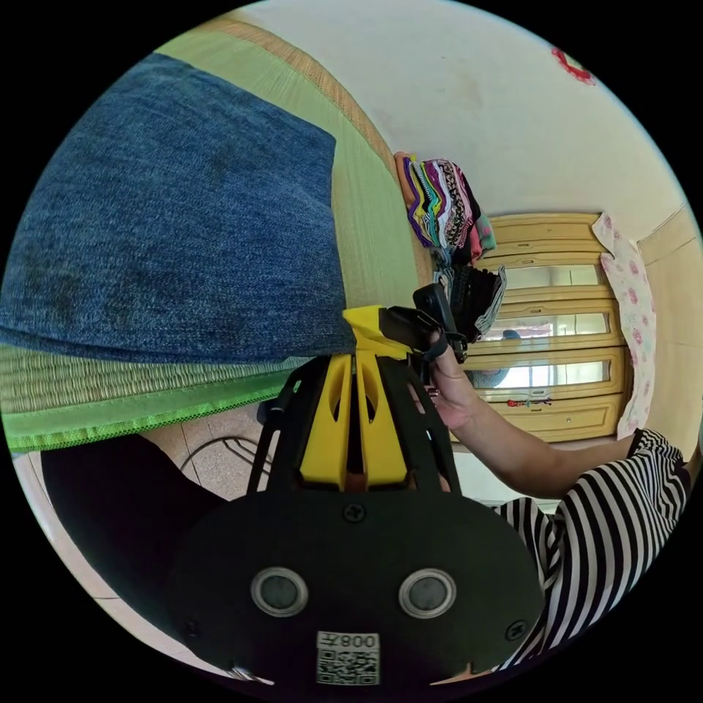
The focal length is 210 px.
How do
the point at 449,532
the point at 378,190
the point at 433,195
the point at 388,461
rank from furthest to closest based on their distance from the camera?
the point at 433,195, the point at 378,190, the point at 388,461, the point at 449,532

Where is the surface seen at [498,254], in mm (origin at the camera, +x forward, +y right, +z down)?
(1777, 1596, -1150)

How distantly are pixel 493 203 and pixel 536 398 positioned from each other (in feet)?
7.12

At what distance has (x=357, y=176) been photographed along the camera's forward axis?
0.56 metres

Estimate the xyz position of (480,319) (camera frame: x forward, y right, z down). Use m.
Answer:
(1.442, 0.999, -0.309)

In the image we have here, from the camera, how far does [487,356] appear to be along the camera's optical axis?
203.7cm

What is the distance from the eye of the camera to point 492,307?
1.37 metres

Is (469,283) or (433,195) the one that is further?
(469,283)

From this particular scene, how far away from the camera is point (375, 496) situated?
0.05 m

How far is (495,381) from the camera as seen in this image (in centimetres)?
202.3

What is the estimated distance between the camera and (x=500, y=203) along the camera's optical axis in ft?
4.79

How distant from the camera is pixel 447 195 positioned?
98.5 cm

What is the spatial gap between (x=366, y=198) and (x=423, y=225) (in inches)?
31.18

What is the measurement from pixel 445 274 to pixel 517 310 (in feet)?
3.37

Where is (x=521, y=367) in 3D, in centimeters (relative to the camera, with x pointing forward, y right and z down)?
(184.8, 187.1, 10.3)

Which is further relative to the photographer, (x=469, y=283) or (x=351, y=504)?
(x=469, y=283)

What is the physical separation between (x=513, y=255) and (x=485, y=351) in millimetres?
1152

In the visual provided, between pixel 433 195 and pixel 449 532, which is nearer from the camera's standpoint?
pixel 449 532

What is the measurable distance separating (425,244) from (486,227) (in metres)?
0.60

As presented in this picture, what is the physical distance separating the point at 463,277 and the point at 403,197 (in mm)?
834

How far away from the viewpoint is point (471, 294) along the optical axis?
4.878ft

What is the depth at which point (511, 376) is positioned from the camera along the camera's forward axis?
1.92 m

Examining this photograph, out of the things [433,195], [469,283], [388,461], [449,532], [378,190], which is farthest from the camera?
[469,283]
